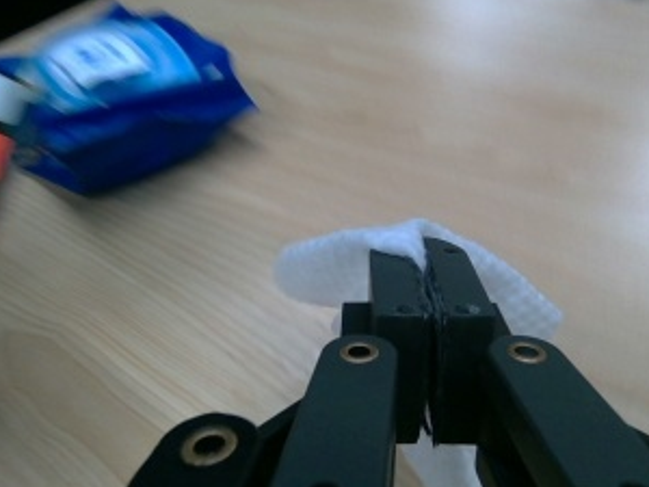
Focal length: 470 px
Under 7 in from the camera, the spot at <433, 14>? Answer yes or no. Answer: No
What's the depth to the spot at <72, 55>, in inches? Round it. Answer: 13 in
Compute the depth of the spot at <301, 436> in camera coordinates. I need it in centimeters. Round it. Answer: 5 cm
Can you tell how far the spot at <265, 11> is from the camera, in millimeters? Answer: 446 mm
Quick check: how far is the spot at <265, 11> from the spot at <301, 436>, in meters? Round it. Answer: 0.46 m
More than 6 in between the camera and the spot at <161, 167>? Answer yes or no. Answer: Yes
